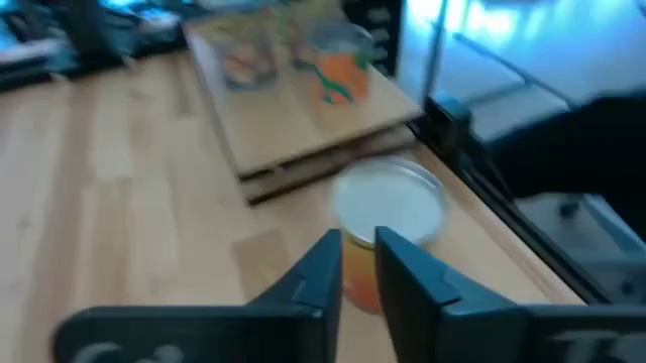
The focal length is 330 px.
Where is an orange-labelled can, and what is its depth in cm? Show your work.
Pixel: (341, 40)
Endpoints: (315, 62), (368, 62)
Size in the image = 368 - 315 = 53 px
Actual size ~ 5.5 cm
Distance = focal length * actual size / size in the image = 330 * 5.5 / 53 = 34.2 cm
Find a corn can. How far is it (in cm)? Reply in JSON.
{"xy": [387, 191], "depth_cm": 21.1}
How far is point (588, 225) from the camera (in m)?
1.14
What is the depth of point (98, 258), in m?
0.30
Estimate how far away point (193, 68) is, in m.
0.54
